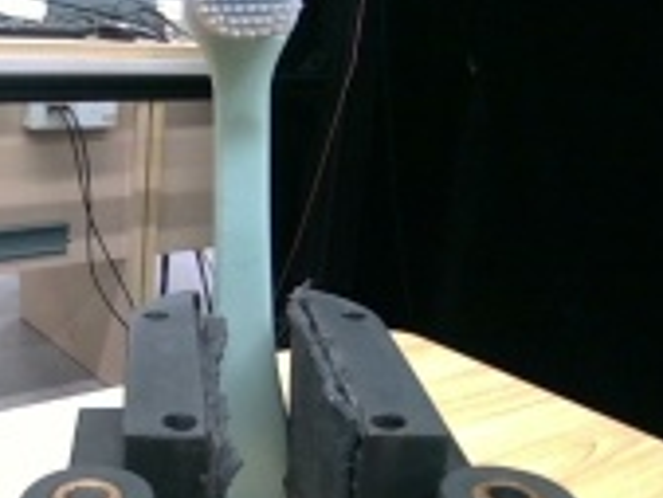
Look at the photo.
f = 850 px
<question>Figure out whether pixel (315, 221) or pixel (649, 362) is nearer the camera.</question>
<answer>pixel (649, 362)</answer>
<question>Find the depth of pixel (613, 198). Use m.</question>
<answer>1.30 meters</answer>
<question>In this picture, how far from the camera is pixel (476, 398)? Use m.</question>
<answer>0.53 meters</answer>
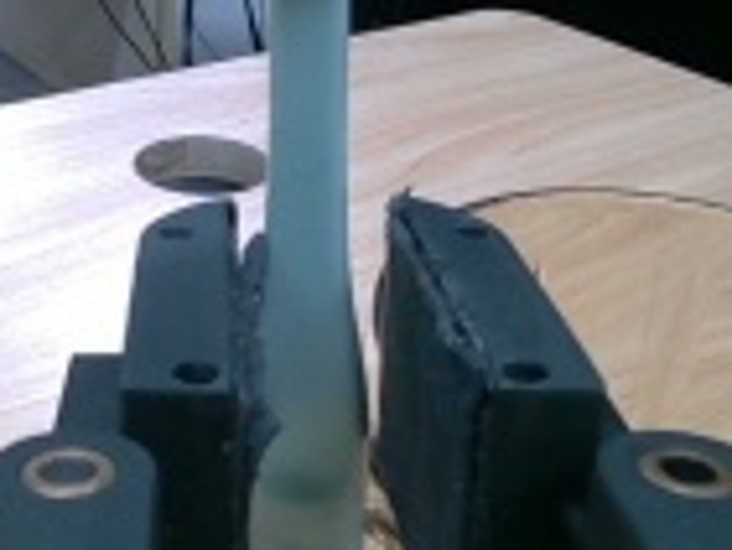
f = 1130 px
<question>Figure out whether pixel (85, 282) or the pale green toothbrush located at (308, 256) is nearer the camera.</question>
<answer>the pale green toothbrush located at (308, 256)</answer>
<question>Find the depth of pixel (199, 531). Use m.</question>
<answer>0.08 meters</answer>
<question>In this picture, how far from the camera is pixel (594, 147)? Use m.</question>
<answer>0.44 meters</answer>
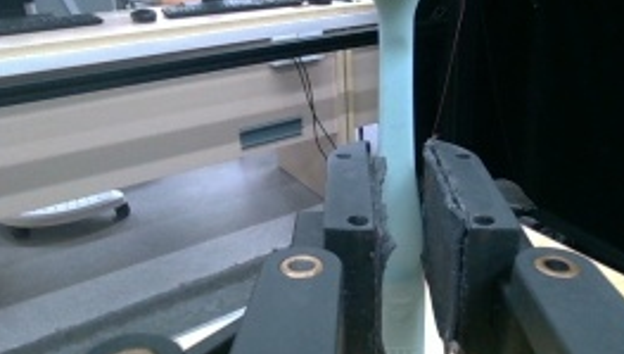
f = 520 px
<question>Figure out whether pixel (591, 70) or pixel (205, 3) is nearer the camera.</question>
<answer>pixel (591, 70)</answer>
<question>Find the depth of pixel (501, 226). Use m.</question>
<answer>0.08 meters</answer>
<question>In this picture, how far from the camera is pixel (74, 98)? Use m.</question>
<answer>1.34 meters</answer>
